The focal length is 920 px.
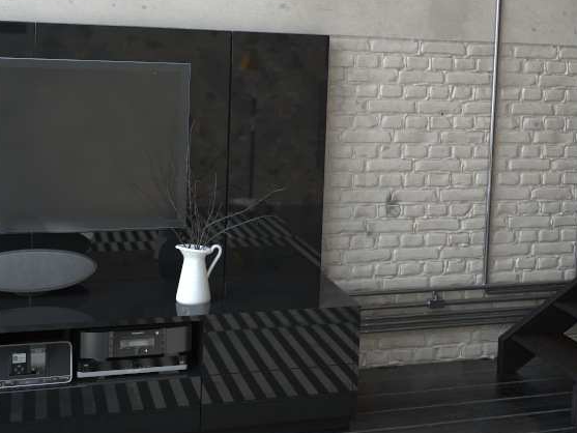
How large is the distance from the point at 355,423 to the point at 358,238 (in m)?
0.96

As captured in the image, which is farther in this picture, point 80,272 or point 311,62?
point 311,62

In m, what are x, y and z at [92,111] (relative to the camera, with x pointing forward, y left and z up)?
(4.12, 0.87, 0.47)

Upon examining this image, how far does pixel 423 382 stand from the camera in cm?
471

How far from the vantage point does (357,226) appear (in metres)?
4.73

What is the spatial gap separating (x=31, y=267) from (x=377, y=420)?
5.44 feet

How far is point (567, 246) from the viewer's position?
508cm

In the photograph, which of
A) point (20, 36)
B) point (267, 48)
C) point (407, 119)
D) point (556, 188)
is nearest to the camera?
point (20, 36)

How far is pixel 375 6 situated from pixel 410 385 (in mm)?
1905

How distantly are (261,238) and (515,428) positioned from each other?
146 cm

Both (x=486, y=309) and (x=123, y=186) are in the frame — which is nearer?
(x=123, y=186)

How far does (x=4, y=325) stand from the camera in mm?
3681

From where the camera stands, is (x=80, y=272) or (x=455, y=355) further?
(x=455, y=355)

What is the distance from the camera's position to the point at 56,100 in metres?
4.07

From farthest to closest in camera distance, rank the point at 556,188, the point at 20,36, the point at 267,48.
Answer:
1. the point at 556,188
2. the point at 267,48
3. the point at 20,36

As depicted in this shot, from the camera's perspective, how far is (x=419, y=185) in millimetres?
4777

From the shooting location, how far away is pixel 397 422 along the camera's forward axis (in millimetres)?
4233

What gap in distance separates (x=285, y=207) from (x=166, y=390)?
42.6 inches

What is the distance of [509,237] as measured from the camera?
4972mm

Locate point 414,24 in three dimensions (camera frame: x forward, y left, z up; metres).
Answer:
(4.60, -0.65, 0.98)

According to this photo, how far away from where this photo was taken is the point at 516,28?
475cm

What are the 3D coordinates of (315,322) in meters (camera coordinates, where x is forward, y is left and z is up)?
(4.00, -0.12, -0.45)

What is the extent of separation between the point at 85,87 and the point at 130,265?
0.86 m
